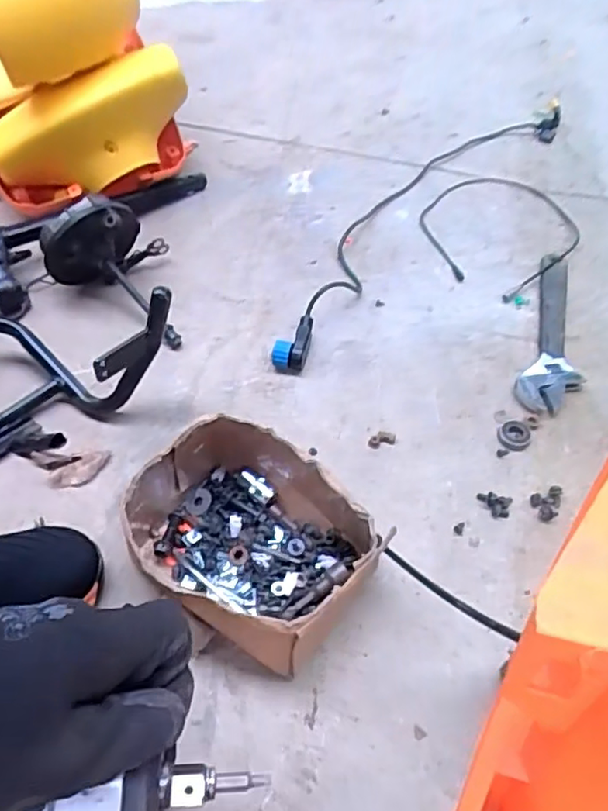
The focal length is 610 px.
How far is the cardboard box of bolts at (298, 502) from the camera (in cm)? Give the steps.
Opposite edges: (148, 461), (345, 612)
Real span ≈ 21.9 cm
Apparent span = √((345 - 148)² + (612 - 461)²) = 248 px
Distance from the camera = focal length · real span / apparent span = 610 · 21.9 / 248 = 53.9 cm
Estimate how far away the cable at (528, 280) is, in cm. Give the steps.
Opposite edges: (456, 182), (535, 280)
Real span ≈ 18.9 cm
Apparent span = √((535 - 456)² + (280 - 182)²) = 126 px
Distance from the camera = focal length · real span / apparent span = 610 · 18.9 / 126 = 91.5 cm
